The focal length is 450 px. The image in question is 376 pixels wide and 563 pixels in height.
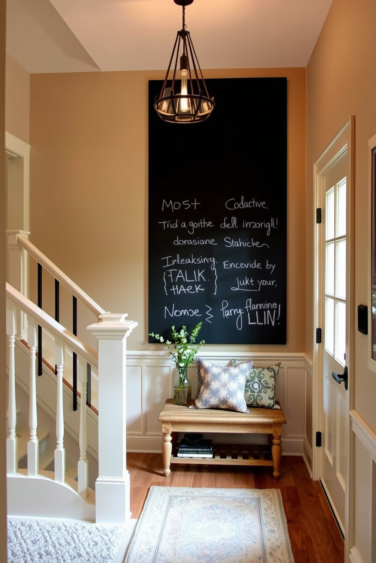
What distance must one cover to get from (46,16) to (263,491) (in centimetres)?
327

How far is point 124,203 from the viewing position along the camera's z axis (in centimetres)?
362

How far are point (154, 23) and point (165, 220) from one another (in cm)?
135

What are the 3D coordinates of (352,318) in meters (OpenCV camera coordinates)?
(0.74, 0.17, 2.05)

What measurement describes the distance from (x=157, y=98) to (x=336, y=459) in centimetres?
224

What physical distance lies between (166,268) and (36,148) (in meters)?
1.45

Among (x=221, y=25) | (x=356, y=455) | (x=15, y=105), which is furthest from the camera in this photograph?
(x=15, y=105)

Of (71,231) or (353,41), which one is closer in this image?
(353,41)

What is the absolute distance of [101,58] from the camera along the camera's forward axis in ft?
11.0

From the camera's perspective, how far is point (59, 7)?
8.69 ft

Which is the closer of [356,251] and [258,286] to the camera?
[356,251]

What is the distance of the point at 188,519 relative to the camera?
256 cm

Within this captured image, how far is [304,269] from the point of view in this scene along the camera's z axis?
349 cm

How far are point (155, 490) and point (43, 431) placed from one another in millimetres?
827

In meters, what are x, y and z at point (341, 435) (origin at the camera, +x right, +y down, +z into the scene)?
(0.84, 0.85, 2.49)

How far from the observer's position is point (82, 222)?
3.65m

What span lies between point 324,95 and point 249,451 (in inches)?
98.0

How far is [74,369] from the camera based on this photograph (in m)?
2.83

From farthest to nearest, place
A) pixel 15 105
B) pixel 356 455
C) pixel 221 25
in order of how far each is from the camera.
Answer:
pixel 15 105
pixel 221 25
pixel 356 455

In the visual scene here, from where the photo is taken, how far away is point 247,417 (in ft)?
10.1

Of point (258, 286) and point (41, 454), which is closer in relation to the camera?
point (41, 454)

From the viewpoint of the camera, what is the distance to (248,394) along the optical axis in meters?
3.29

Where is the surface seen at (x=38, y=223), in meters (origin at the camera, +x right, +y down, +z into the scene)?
(-1.21, -0.47, 3.68)
